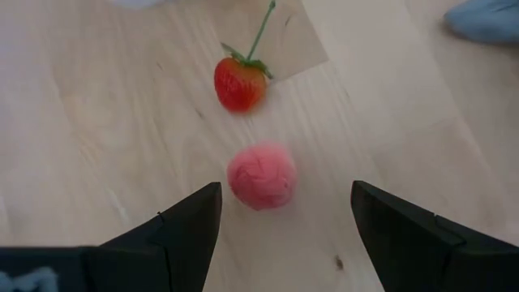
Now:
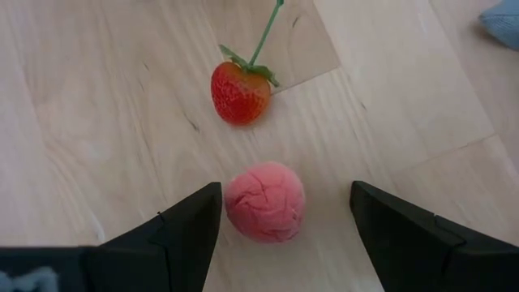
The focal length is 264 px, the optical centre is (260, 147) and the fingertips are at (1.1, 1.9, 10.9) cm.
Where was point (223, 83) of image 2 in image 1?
[224, 75]
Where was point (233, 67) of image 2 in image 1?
[233, 62]
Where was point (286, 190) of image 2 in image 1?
[278, 162]
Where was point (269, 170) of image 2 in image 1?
[264, 146]
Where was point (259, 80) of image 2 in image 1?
[255, 73]
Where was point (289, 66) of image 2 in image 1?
[282, 62]
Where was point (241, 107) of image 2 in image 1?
[240, 96]
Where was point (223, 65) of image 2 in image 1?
[224, 60]
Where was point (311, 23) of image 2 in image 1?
[301, 22]
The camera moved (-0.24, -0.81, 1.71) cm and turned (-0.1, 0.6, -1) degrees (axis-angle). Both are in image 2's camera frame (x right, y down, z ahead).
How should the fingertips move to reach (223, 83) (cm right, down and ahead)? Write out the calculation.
In image 1: (224, 75)
Lens distortion: small
Corrected for the turn = (224, 75) rotated by (0.1, -0.6, 1) degrees = (222, 74)
Disparity in y = 74 − 83 = -9 px, too small to triangulate
Depth by eye ≈ 10.1 cm
Right of the camera = (x − centre x) × depth ÷ focal length = (223 − 260) × 10.1 ÷ 264 = -1.4 cm
Down from the camera = (y − centre y) × depth ÷ focal length = (83 − 147) × 10.1 ÷ 264 = -2.4 cm
From the fingertips = (right, down, depth) − fingertips = (-1.4, -2.4, 10.1) − (1.1, 1.9, 10.9) = (-2.5, -4.3, -0.8) cm
Between the fingers? no
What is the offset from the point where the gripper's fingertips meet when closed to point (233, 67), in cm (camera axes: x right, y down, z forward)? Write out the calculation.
In image 1: (233, 62)
Lens distortion: small
Corrected for the turn = (233, 62) rotated by (0.1, -0.6, 1) degrees = (232, 61)
Disparity in y = 61 − 67 = -6 px, too small to triangulate
Depth by eye ≈ 10.1 cm
Right of the camera = (x − centre x) × depth ÷ focal length = (233 − 260) × 10.1 ÷ 264 = -1.0 cm
Down from the camera = (y − centre y) × depth ÷ focal length = (67 − 147) × 10.1 ÷ 264 = -3.1 cm
From the fingertips = (right, down, depth) − fingertips = (-1.0, -3.1, 10.1) − (1.1, 1.9, 10.9) = (-2.1, -5.0, -0.8) cm
Between the fingers? no
